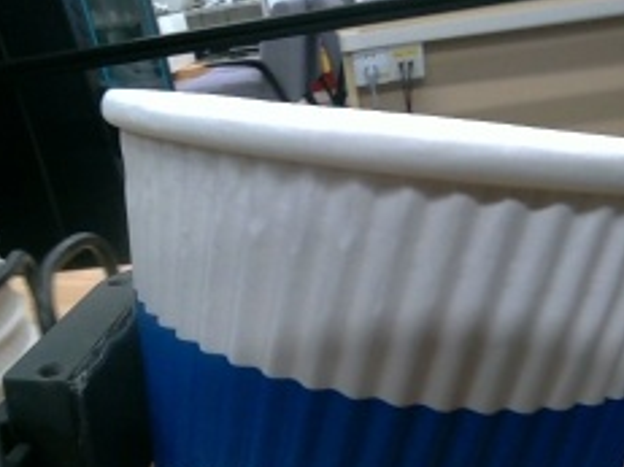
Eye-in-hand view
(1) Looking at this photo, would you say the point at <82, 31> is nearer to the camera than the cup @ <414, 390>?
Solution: No.
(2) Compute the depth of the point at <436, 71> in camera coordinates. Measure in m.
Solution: Depth: 1.451 metres.
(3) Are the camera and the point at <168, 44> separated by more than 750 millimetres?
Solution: Yes.
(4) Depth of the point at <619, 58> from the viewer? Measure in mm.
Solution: Somewhere near 1379 millimetres.
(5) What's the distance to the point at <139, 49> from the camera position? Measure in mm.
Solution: Around 1126 millimetres.
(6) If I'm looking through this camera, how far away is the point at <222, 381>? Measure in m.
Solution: Somewhere near 0.059 metres.
